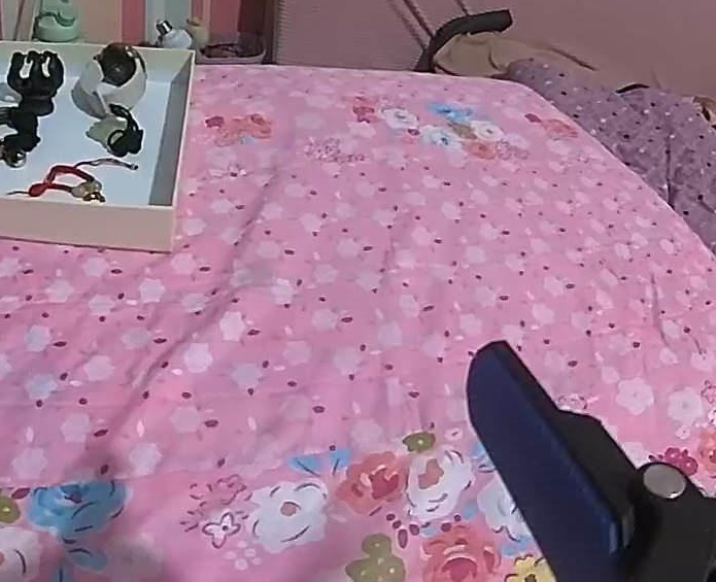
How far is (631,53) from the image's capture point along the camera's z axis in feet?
4.406

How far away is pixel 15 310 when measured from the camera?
0.306 meters

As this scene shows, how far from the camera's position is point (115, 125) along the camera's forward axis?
17.43 inches

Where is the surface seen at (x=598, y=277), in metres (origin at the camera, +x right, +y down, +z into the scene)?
(0.168, -0.003, 0.423)

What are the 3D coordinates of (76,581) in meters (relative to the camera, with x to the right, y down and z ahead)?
(-0.100, 0.120, 0.215)

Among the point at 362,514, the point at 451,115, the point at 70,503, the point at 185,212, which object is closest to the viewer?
the point at 70,503

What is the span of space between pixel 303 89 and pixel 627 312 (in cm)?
33.6

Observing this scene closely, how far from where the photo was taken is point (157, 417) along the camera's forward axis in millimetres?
283

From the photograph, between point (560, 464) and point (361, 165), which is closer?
point (560, 464)

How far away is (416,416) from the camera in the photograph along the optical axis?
12.43 inches

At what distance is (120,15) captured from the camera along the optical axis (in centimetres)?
107.0

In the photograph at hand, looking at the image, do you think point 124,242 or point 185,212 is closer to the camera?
point 124,242

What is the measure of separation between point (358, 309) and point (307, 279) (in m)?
0.036

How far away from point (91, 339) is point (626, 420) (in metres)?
0.294

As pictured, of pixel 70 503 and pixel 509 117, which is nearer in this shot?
pixel 70 503

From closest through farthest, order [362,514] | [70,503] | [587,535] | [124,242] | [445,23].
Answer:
[587,535] < [70,503] < [362,514] < [124,242] < [445,23]

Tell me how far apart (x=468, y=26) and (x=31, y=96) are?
0.908 meters

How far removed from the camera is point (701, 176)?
3.089ft

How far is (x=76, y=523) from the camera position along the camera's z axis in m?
0.232

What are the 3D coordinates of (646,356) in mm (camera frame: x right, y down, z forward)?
(183, 48, 373)

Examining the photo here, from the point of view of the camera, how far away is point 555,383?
34.6cm

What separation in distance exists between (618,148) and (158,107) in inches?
29.44

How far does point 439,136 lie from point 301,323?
0.807 feet
